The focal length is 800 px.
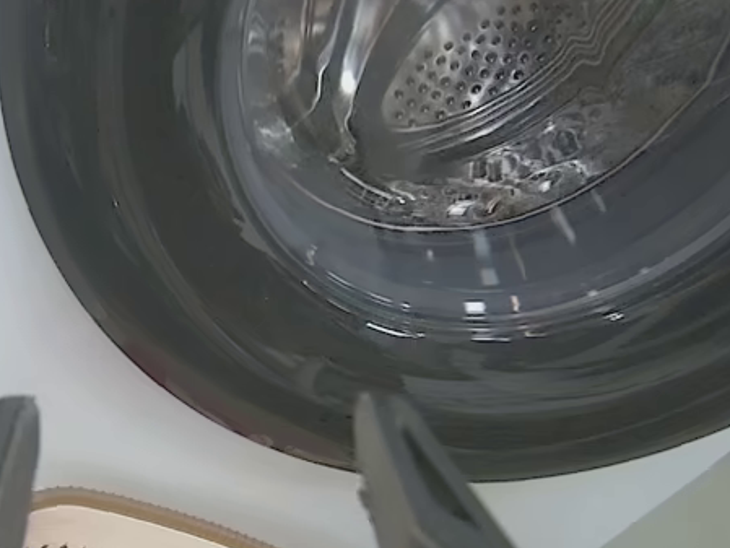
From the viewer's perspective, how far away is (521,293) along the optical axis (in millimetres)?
499

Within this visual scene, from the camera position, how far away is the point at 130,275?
420 millimetres

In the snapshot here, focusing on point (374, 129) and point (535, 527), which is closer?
point (374, 129)

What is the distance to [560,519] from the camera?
25.13 inches

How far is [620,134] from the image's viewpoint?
474mm

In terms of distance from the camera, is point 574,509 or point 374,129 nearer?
point 374,129

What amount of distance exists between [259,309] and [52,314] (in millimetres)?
128

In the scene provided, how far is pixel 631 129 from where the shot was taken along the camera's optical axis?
1.551 ft

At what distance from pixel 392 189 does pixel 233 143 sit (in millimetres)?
97

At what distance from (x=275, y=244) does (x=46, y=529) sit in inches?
9.65

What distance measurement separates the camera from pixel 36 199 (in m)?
0.386

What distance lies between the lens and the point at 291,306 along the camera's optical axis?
0.461 meters

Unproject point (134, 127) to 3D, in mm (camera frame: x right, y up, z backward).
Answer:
(-113, 72, -386)

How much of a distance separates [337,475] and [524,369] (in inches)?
6.29

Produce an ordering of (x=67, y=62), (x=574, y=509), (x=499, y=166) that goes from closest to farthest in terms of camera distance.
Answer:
(x=67, y=62), (x=499, y=166), (x=574, y=509)

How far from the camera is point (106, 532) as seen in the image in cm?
50.7

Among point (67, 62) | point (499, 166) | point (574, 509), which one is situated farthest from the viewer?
point (574, 509)

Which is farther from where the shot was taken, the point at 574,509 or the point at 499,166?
the point at 574,509

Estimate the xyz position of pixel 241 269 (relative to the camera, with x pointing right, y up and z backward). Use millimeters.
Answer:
(-70, 3, -445)

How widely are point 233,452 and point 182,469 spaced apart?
1.65 inches

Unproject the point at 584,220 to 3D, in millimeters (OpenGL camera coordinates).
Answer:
(122, 29, -496)

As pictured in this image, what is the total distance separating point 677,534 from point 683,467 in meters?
0.576

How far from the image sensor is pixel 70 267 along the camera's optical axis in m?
0.409
